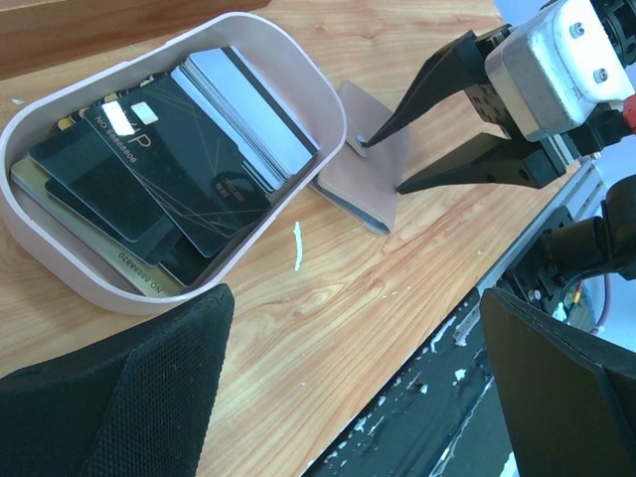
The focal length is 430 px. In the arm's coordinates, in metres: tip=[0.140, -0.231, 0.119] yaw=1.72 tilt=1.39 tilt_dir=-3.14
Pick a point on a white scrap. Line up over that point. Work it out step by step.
White scrap: pixel (297, 229)
Spot straight below the gripper: (228, 349)
Gap right in the image: about 0.033 m
Gap up in the image: about 0.084 m
Image right, in the arm's axes = (cos(yaw), sin(yaw)) = (cos(1.72), sin(1.72)) = (-0.149, 0.989)
Image up, in the arm's axes = (-sin(yaw), cos(yaw)) = (-0.989, -0.149)
Move = gap right * image right + gap up * image up = 0.033 * (-0.149, 0.989) + 0.084 * (-0.989, -0.149) = (-0.088, 0.020) m
Target = tip + move = (0.140, -0.231) + (-0.088, 0.020) = (0.052, -0.211) m
Distance to move = sqrt((-0.088)^2 + 0.020^2) = 0.090 m
Lined up to begin with (within 0.02 m)? 0.090 >= 0.02, so no
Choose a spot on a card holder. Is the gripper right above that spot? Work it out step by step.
Card holder: pixel (359, 179)
Spot straight below the gripper: (228, 349)
Gap right in the image: about 0.067 m
Gap up in the image: about 0.128 m
Image right, in the arm's axes = (cos(yaw), sin(yaw)) = (cos(1.72), sin(1.72)) = (-0.149, 0.989)
Image up, in the arm's axes = (-sin(yaw), cos(yaw)) = (-0.989, -0.149)
Move = gap right * image right + gap up * image up = 0.067 * (-0.149, 0.989) + 0.128 * (-0.989, -0.149) = (-0.137, 0.047) m
Target = tip + move = (0.140, -0.231) + (-0.137, 0.047) = (0.003, -0.184) m
Distance to move = sqrt((-0.137)^2 + 0.047^2) = 0.145 m
Lined up (within 0.02 m)? 0.145 >= 0.02, so no
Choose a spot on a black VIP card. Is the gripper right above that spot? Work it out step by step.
Black VIP card: pixel (171, 146)
Spot straight below the gripper: (228, 349)
Gap right in the image: about -0.059 m
Gap up in the image: about 0.086 m
Image right, in the arm's axes = (cos(yaw), sin(yaw)) = (cos(1.72), sin(1.72)) = (-0.149, 0.989)
Image up, in the arm's axes = (-sin(yaw), cos(yaw)) = (-0.989, -0.149)
Move = gap right * image right + gap up * image up = -0.059 * (-0.149, 0.989) + 0.086 * (-0.989, -0.149) = (-0.076, -0.071) m
Target = tip + move = (0.140, -0.231) + (-0.076, -0.071) = (0.064, -0.302) m
Distance to move = sqrt((-0.076)^2 + (-0.071)^2) = 0.104 m
Lined up (within 0.02 m)? 0.104 >= 0.02, so no
